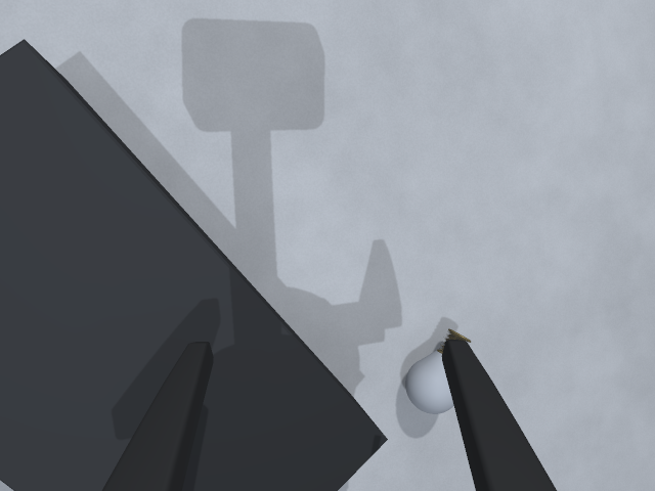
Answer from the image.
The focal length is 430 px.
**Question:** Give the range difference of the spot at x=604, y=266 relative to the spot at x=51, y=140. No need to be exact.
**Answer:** approximately 5 inches

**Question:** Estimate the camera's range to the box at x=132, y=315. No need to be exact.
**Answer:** approximately 5 inches

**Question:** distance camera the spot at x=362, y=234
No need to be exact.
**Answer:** approximately 8 inches

